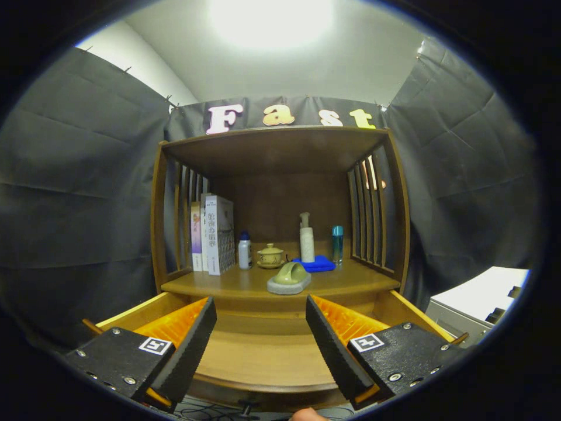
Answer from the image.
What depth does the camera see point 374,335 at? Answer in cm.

Point 374,335 sits about 6.6 centimeters away.

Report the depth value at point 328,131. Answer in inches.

Point 328,131 sits about 14.6 inches away.

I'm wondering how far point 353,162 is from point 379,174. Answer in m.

It's about 0.149 meters.

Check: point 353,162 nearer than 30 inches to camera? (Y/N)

Y

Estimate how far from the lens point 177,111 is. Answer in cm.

Its depth is about 120.0 centimeters.

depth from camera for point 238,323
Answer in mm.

Depth: 379 millimeters.

